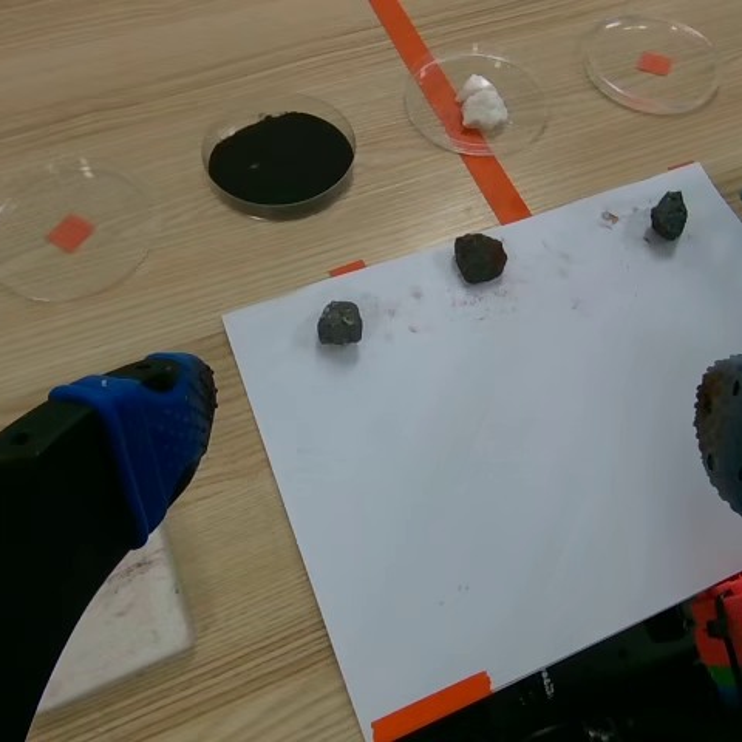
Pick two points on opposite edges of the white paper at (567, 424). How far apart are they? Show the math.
Real size ≈ 21.3 cm
Edge pixels: (500, 228), (636, 622)
Apparent size = sqrt((636 - 500)^2 + (622 - 228)^2) = 417 px
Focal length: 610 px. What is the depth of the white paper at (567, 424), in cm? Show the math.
Depth = focal length * real size / apparent size = 610 * 21.3 / 417 = 31.2 cm
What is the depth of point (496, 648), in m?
0.250
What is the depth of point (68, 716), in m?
0.233
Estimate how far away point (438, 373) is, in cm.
30.3
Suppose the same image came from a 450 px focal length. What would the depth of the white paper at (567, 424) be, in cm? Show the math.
Depth = focal length * real size / apparent size = 450 * 21.3 / 417 = 23.0 cm
